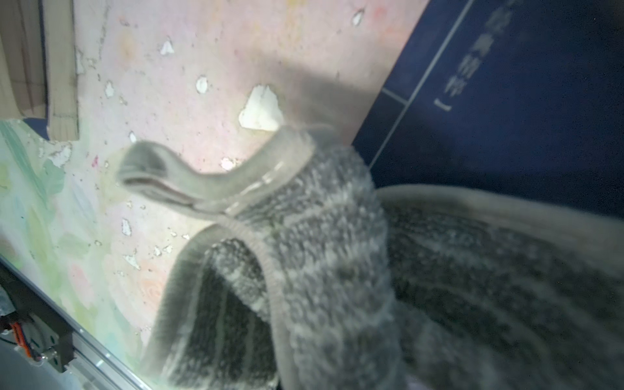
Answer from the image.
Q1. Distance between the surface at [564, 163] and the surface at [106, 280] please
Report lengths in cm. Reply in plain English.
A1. Around 26.1 cm.

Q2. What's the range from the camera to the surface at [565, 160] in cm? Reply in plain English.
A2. Approximately 6.2 cm.

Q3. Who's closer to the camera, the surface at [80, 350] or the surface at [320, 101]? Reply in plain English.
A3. The surface at [320, 101] is in front.

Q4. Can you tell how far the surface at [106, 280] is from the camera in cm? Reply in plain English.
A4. Estimated at 16.7 cm.

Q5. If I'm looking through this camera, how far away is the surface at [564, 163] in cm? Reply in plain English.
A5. 6.2 cm from the camera.

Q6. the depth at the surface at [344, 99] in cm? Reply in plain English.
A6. Roughly 7.9 cm from the viewpoint.

